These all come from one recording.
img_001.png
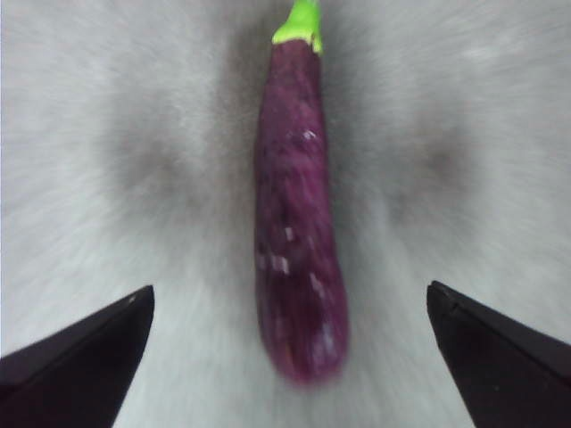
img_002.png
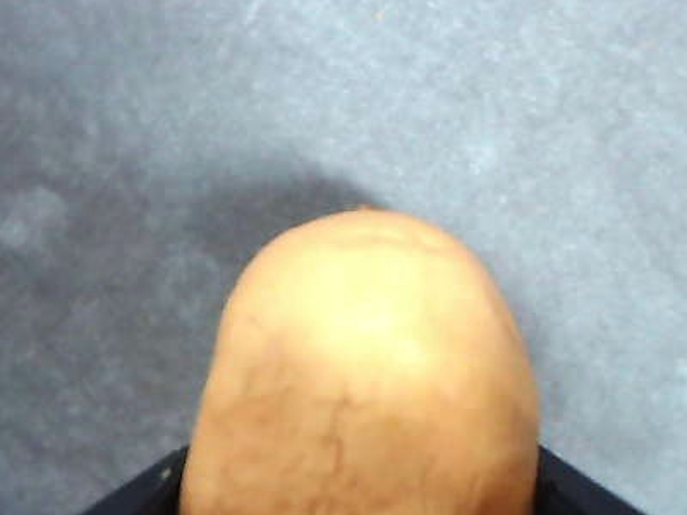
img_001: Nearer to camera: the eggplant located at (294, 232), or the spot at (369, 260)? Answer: the eggplant located at (294, 232)
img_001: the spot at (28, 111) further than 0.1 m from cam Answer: yes
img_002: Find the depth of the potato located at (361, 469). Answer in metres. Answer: around 0.094 m
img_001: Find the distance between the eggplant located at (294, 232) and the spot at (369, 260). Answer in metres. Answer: around 0.056 m
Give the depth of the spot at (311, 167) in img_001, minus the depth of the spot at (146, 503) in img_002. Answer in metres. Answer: 0.074 m
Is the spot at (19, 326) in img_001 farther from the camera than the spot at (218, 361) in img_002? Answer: yes
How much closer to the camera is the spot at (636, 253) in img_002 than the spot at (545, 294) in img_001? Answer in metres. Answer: 0.032 m
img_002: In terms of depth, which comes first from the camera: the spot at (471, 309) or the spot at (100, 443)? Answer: the spot at (471, 309)
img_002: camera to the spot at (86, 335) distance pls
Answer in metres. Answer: around 0.174 m
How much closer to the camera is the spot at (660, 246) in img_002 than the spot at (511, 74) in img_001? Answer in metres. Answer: 0.043 m
